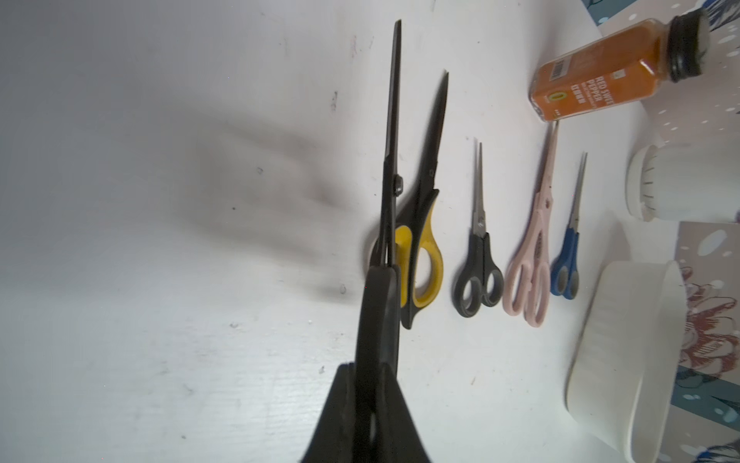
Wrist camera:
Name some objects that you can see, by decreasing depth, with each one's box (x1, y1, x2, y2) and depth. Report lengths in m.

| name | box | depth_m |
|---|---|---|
| blue scissors | [550, 153, 588, 300] | 0.312 |
| white plastic container | [567, 261, 687, 463] | 0.299 |
| pink scissors | [502, 121, 559, 327] | 0.270 |
| orange spice bottle | [530, 9, 709, 121] | 0.198 |
| yellow and black scissors | [395, 73, 449, 329] | 0.184 |

